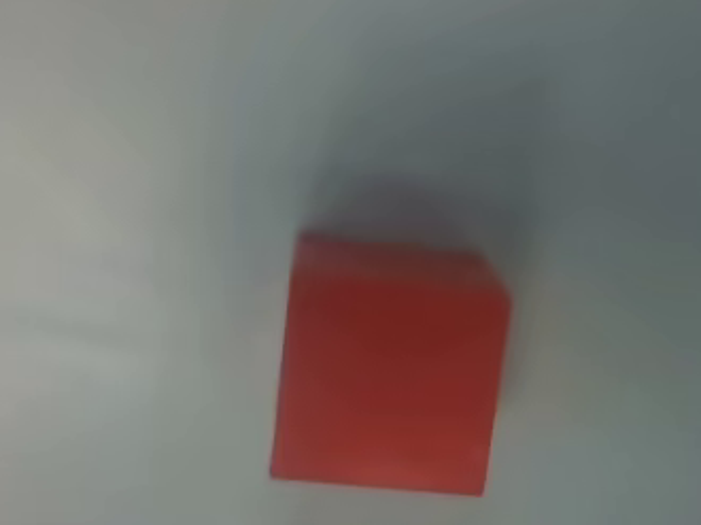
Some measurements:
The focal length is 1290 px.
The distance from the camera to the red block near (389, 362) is 236 millimetres.
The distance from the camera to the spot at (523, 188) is 273 millimetres.
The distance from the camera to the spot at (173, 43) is 267 millimetres.
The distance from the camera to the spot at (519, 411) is 280 millimetres.
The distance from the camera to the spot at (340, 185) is 272 millimetres.
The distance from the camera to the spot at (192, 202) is 271 millimetres.
